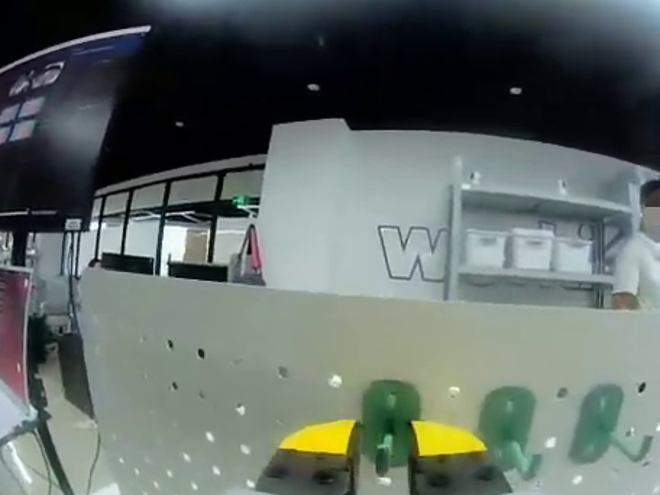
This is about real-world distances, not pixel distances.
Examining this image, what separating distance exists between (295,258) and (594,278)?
7.953 ft

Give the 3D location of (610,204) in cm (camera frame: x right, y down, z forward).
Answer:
(208.3, -40.1, 158.3)

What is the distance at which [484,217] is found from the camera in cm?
225.4

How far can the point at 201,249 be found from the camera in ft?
12.684

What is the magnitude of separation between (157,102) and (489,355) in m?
3.444

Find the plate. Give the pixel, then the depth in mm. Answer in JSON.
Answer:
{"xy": [216, 372], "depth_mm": 145}

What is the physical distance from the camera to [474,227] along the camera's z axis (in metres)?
2.270

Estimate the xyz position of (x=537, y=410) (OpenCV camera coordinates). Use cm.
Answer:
(8.7, 6.9, 9.5)

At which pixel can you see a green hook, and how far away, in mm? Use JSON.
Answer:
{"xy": [390, 405], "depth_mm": 113}

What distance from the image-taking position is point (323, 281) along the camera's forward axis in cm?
255.8

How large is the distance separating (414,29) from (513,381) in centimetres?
220.2

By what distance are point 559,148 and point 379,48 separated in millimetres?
1940

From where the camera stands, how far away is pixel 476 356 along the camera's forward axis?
4.22 inches

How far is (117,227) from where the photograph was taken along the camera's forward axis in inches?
175.28

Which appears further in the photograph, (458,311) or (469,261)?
(469,261)

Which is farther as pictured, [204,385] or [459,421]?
[204,385]

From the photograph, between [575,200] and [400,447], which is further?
[575,200]

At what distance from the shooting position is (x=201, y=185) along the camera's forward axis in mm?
3984

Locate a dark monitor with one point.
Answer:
[34, 116]

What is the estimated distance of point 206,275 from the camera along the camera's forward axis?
9.964 ft

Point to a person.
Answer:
[649, 271]
